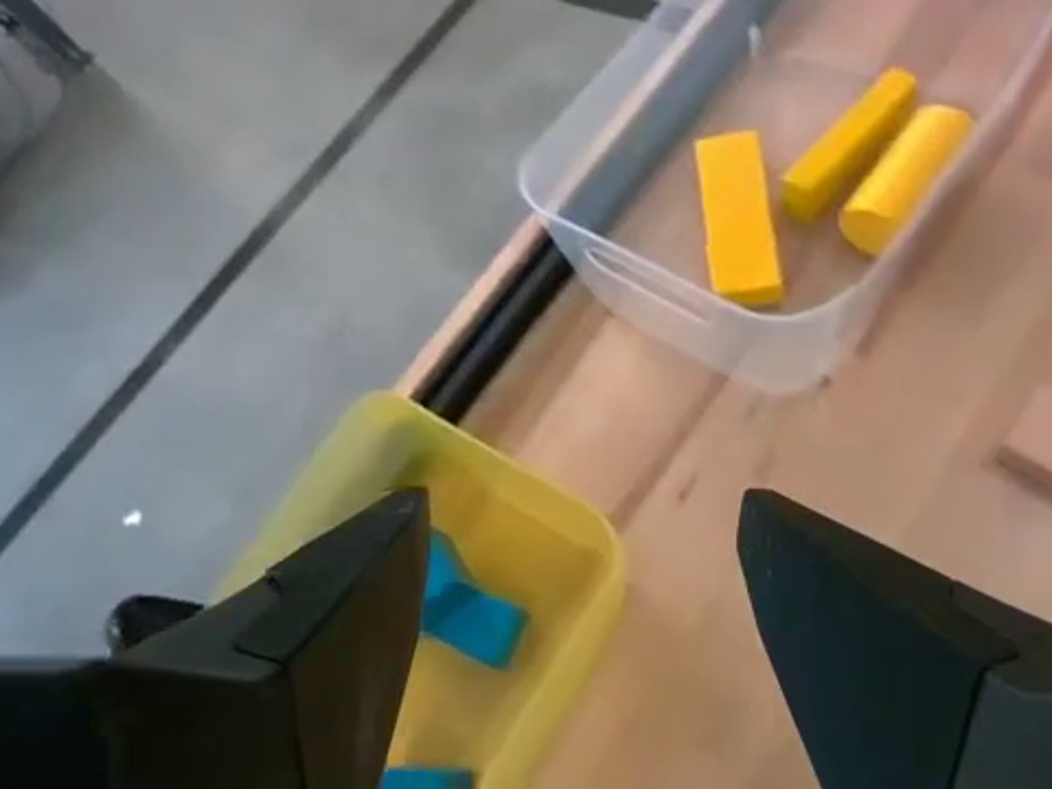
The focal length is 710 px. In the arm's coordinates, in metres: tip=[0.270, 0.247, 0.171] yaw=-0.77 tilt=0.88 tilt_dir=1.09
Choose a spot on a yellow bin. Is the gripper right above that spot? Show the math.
Yellow bin: pixel (562, 553)
Going straight down, the gripper lands at: (719, 668)
Gap right in the picture ≈ -0.059 m
Gap up in the picture ≈ 0.048 m
Picture right, in the arm's axes = (cos(yaw), sin(yaw)) = (cos(-0.77), sin(-0.77)) = (0.718, -0.696)
Picture up, in the arm's axes = (-sin(yaw), cos(yaw)) = (0.696, 0.718)
Move = gap right × picture right + gap up × picture up = -0.059 × (0.718, -0.696) + 0.048 × (0.696, 0.718) = (-0.009, 0.076) m
Target = tip + move = (0.270, 0.247) + (-0.009, 0.076) = (0.261, 0.323) m
Distance to move = √((-0.009)² + 0.076²) = 0.077 m
Lined up (within 0.02 m)? 0.077 ≥ 0.02, so no
